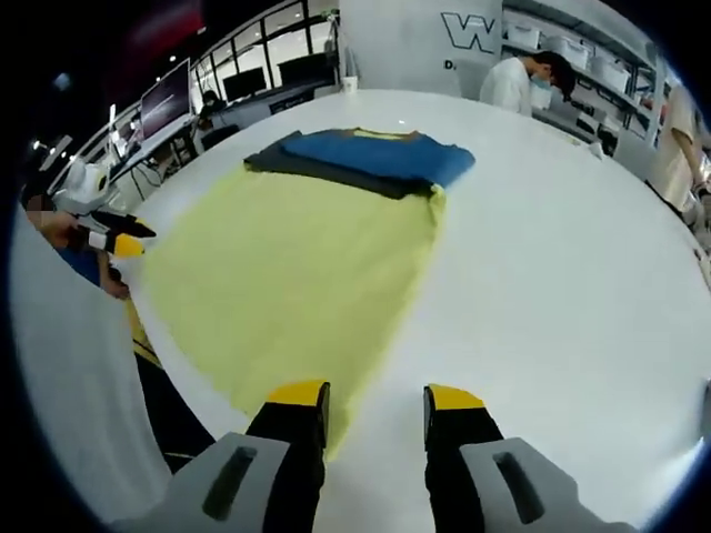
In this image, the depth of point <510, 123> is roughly 50.8 centimetres.
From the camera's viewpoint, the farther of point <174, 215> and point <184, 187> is point <184, 187>.
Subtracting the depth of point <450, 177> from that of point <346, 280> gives -7.5 centimetres.
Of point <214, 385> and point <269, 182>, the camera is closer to point <214, 385>.
